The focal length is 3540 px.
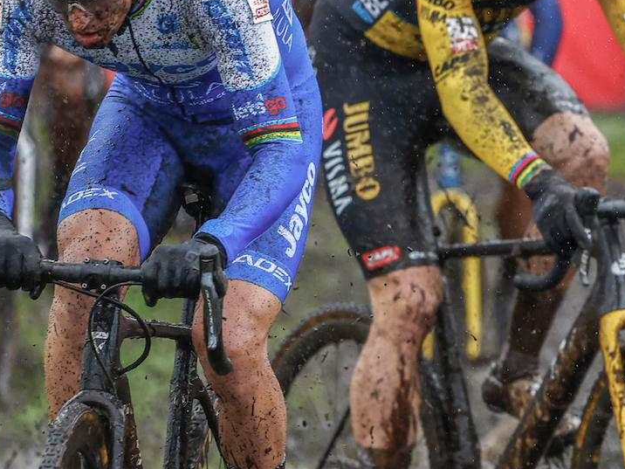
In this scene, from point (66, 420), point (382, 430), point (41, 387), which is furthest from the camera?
point (41, 387)

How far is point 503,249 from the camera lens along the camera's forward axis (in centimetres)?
1105

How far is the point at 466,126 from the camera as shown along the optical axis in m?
10.5

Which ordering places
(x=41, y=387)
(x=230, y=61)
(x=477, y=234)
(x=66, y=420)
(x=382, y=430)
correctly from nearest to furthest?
(x=66, y=420), (x=230, y=61), (x=382, y=430), (x=477, y=234), (x=41, y=387)

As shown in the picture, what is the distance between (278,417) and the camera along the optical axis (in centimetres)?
953

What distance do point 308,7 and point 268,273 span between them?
1157 cm

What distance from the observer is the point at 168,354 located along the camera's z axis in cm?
1799

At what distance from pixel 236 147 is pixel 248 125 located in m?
0.81

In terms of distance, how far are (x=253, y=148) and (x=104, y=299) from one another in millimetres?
1233

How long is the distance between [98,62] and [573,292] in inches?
492

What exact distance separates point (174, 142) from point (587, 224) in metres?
1.20

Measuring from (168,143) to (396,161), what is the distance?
4.68 ft

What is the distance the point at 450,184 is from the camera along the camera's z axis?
15936 millimetres

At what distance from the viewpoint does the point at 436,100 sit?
1168 cm

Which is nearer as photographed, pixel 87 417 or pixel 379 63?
pixel 87 417

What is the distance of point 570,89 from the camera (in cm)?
1189

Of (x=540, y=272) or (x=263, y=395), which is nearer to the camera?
(x=263, y=395)

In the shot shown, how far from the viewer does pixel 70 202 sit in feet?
31.1

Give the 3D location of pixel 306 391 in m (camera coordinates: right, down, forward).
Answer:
(-0.02, 0.57, 12.81)

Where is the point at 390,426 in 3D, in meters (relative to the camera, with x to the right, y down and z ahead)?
(0.24, 0.60, 10.99)

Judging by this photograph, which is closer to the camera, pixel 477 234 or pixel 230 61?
pixel 230 61

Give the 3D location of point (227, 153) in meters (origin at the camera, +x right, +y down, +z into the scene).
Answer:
(-0.24, -0.23, 10.10)

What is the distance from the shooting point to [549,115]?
11.7m
